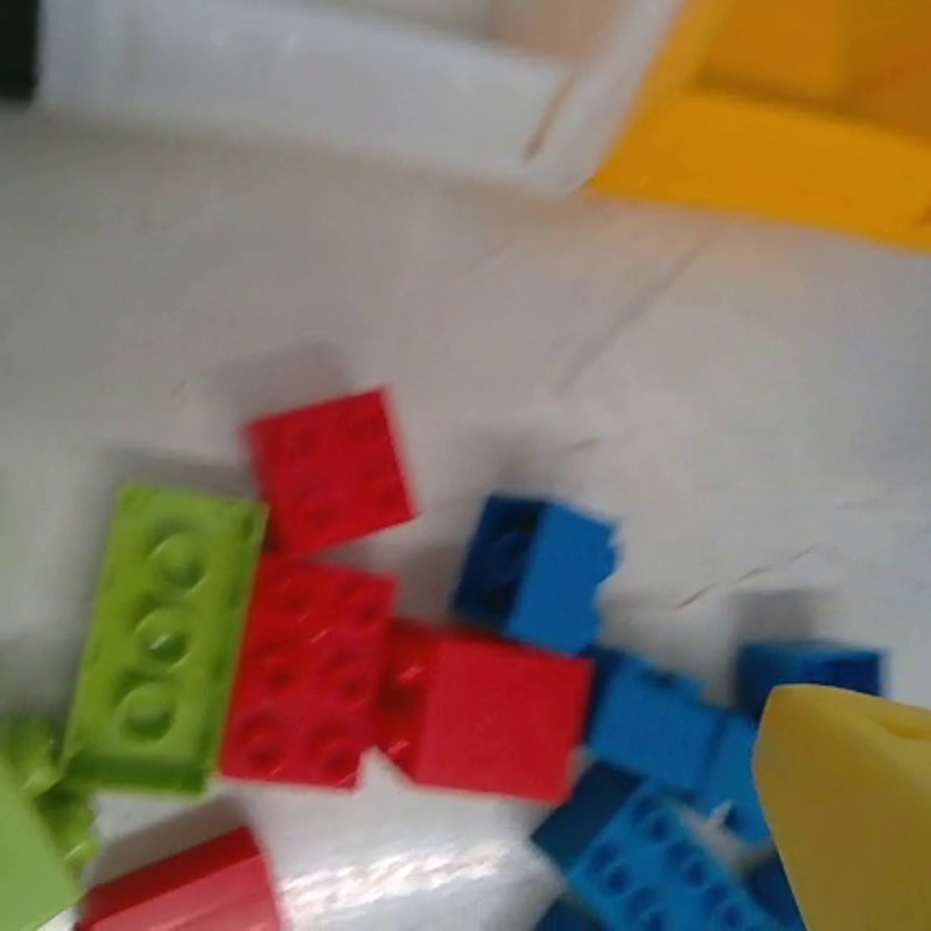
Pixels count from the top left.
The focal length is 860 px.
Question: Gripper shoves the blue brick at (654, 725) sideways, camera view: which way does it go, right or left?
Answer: right

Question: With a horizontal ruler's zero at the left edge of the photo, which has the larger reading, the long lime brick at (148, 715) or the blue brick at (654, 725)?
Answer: the blue brick

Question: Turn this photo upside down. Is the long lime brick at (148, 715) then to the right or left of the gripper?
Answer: right

